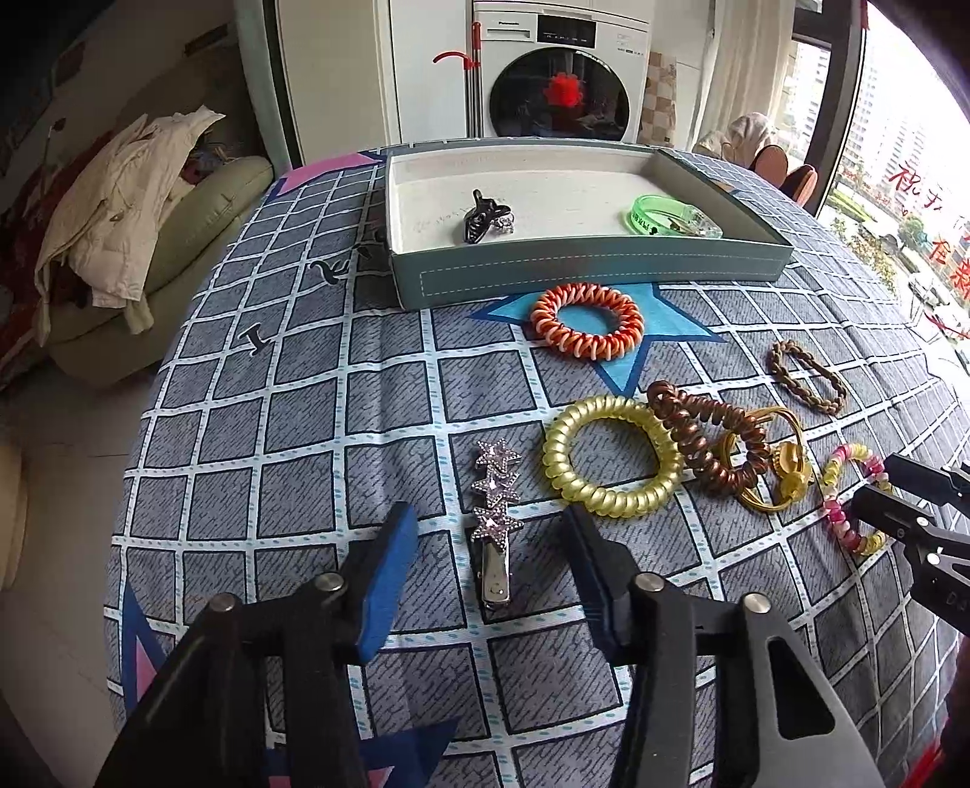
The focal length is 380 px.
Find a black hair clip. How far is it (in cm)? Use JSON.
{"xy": [486, 211], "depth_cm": 21.3}
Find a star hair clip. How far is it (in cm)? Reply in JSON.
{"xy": [496, 458], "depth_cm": 13.7}
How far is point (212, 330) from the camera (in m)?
0.19
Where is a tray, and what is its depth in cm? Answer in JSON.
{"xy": [570, 193], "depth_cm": 27.9}
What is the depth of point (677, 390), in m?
0.15
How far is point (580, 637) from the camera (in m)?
0.10
